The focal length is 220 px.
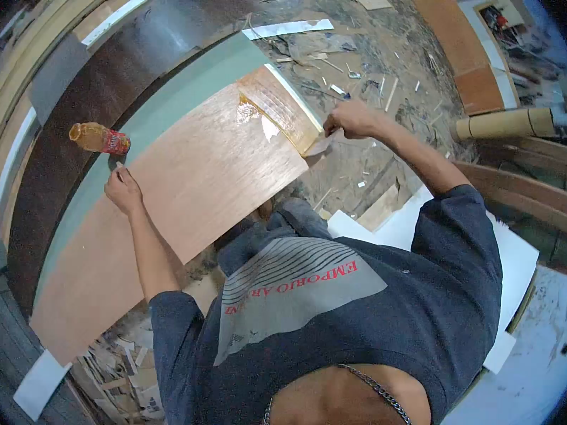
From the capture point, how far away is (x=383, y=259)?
0.265 m

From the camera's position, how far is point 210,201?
1.621ft

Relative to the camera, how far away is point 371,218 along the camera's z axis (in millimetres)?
1598

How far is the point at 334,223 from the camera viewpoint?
1303 mm

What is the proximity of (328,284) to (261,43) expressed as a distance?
1.596 meters

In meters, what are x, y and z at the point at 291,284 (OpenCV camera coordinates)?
(0.012, 0.105, 0.304)

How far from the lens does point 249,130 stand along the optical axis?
492 millimetres

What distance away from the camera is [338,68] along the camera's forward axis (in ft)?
4.393

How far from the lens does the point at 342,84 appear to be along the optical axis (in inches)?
53.42

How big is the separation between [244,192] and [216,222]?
0.323 ft

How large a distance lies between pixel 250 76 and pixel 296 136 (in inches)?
7.87

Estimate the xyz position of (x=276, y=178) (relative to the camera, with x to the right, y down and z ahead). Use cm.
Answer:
(-1.7, -8.0, 51.5)

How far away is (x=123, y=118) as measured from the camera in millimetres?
436

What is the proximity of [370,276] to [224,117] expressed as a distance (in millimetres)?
458

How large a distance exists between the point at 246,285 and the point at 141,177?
0.397 meters

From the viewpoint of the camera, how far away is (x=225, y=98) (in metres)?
0.473

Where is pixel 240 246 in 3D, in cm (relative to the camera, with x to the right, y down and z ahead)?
(-14.5, 11.4, 72.4)
